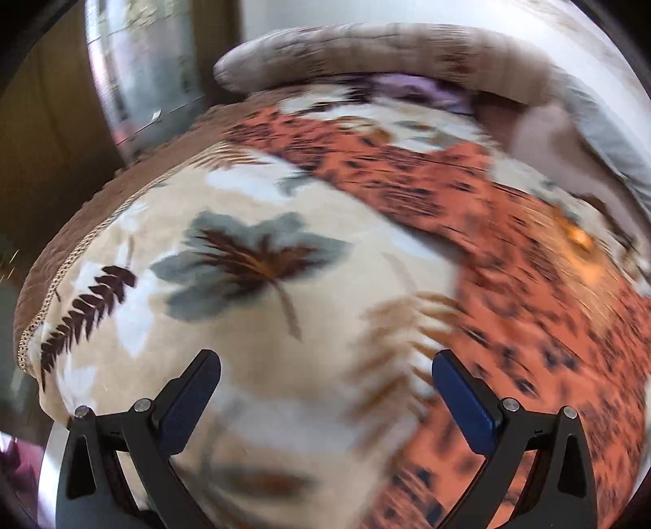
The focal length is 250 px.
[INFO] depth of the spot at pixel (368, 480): 110 mm
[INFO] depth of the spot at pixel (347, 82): 428 mm
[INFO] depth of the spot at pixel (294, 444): 123 mm
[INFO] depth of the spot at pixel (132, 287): 172 mm
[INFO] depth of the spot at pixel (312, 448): 122 mm
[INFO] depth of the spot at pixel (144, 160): 306 mm
